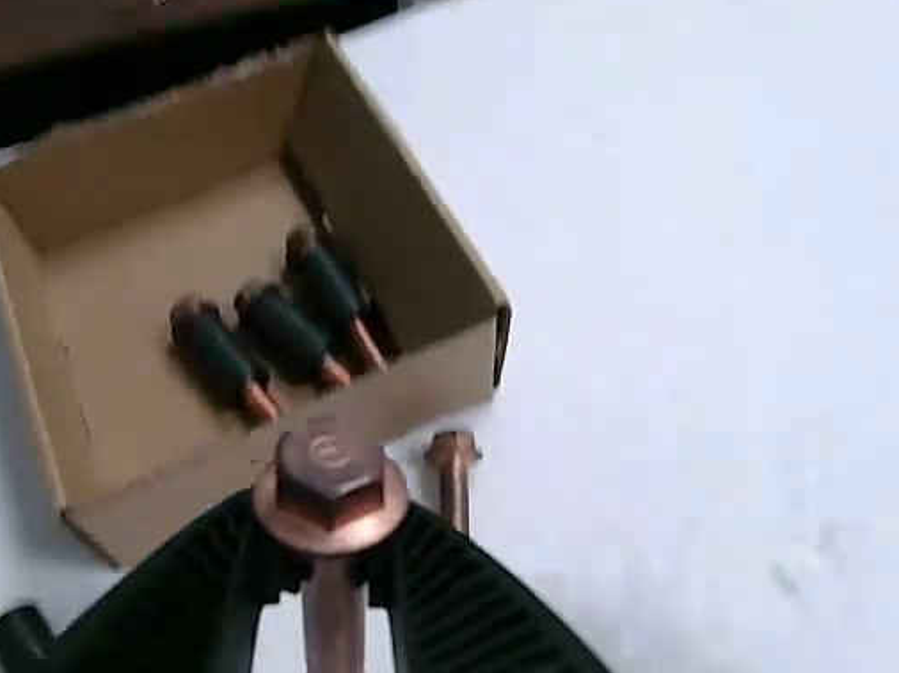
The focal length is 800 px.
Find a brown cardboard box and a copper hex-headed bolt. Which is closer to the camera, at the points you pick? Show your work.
Brown cardboard box: pixel (160, 201), depth ≈ 36.7 cm
Copper hex-headed bolt: pixel (453, 453), depth ≈ 27.7 cm
Comparison: 27.7 < 36.7
Closer to the camera: copper hex-headed bolt
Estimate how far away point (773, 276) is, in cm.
32.1
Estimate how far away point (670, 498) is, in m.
0.278
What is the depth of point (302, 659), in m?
0.260
